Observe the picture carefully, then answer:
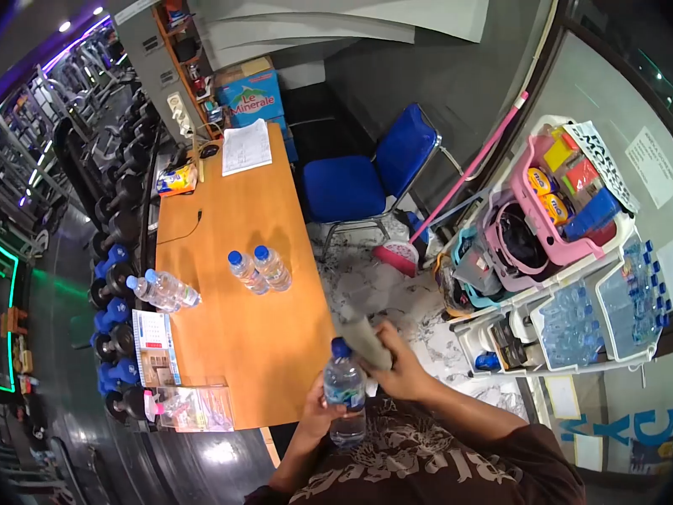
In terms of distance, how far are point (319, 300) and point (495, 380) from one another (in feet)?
4.611

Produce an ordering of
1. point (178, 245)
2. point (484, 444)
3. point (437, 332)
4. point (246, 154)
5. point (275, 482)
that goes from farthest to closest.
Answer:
point (437, 332) > point (246, 154) > point (178, 245) > point (275, 482) > point (484, 444)

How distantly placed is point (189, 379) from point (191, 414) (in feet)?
0.397

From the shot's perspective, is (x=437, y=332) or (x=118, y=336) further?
(x=437, y=332)

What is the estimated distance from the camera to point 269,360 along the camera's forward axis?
68.1 cm

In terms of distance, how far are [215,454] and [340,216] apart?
1.755m

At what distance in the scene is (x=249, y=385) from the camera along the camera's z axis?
2.154 feet

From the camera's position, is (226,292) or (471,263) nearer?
(226,292)

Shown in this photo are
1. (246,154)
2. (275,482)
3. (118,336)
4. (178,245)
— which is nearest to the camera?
(275,482)

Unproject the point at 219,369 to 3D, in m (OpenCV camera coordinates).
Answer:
(-0.355, 0.356, 0.677)

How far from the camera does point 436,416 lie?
32.5 cm

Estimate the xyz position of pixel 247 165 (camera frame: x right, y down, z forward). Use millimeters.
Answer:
(-376, -367, 1010)

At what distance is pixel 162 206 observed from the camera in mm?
957

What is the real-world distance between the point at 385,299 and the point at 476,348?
0.700 metres

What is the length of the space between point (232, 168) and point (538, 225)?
1.154 m

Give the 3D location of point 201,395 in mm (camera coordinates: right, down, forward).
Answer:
(-417, 443, 636)

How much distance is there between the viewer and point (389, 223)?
1.831m

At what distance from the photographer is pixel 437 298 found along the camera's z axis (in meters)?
1.583

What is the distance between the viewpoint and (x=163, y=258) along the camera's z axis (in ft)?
2.781

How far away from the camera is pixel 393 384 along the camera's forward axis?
12.85 inches

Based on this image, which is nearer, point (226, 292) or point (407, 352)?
point (407, 352)

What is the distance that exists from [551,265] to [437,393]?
74.0 cm

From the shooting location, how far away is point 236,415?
63.4 cm
